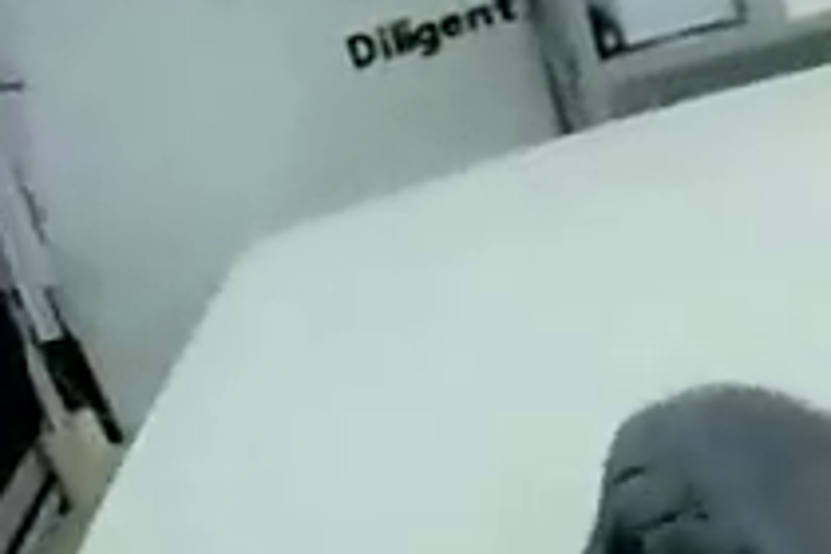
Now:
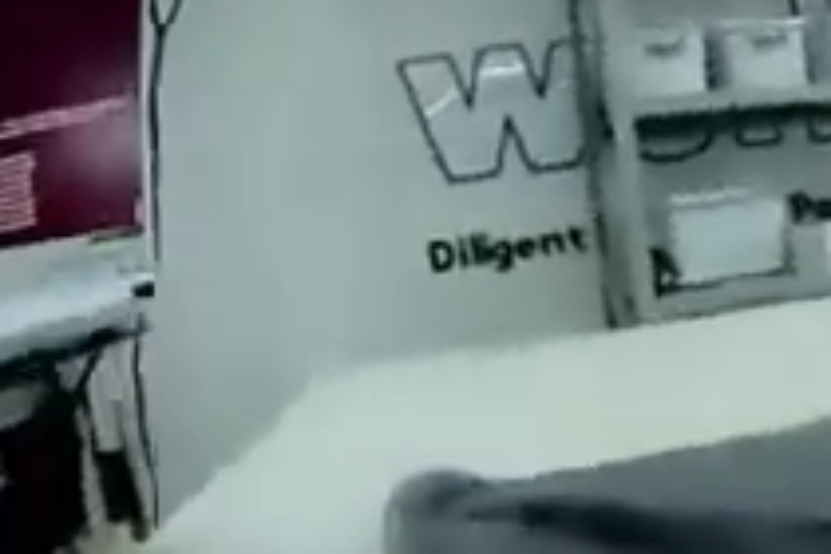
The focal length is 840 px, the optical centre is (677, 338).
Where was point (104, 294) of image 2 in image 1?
out of view
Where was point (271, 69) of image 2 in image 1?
out of view
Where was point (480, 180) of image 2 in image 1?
out of view
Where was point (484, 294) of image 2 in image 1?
[411, 81]
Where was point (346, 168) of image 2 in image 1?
out of view
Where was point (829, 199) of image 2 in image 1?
out of view
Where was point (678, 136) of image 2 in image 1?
out of view
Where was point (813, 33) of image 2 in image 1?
out of view
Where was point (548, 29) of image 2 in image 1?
out of view
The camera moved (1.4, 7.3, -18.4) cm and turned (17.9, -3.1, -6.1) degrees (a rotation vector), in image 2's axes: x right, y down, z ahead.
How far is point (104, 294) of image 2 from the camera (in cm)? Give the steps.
In image 1: out of view, so can't triangulate
Depth ≈ 25.4 cm
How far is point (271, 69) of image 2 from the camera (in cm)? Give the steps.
In image 1: out of view, so can't triangulate
Depth ≈ 245.9 cm
